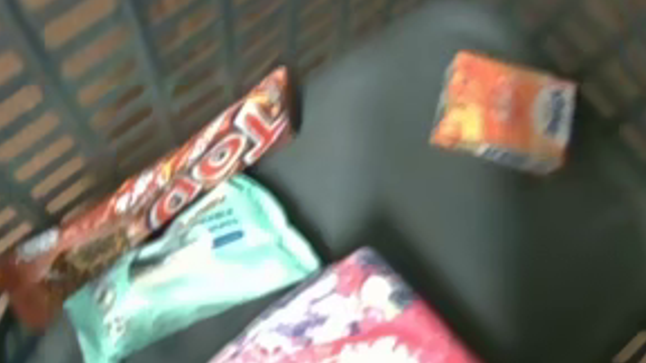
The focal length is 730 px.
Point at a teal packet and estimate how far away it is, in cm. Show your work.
Location: (229, 254)
Opposite edges: (75, 327), (286, 219)
Apparent size = √((286 - 75)² + (327 - 219)²) = 237 px
Real size ≈ 11.7 cm
Depth = focal length · real size / apparent size = 730 · 11.7 / 237 = 36.0 cm
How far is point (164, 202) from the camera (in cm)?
35.9
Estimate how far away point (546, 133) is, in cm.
41.5
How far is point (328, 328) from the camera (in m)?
0.342
